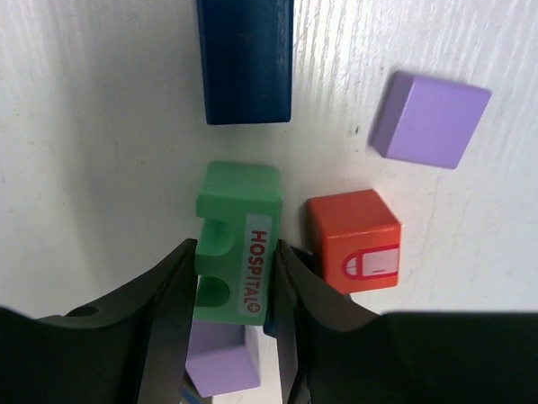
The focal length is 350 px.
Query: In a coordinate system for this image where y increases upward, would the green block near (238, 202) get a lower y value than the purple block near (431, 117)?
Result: yes
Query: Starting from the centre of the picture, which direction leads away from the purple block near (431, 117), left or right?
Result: left
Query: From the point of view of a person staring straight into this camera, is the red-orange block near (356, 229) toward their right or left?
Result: left
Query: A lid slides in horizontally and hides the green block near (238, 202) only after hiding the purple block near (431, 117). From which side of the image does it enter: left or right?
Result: right
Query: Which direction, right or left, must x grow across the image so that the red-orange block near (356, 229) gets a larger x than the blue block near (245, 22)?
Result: right
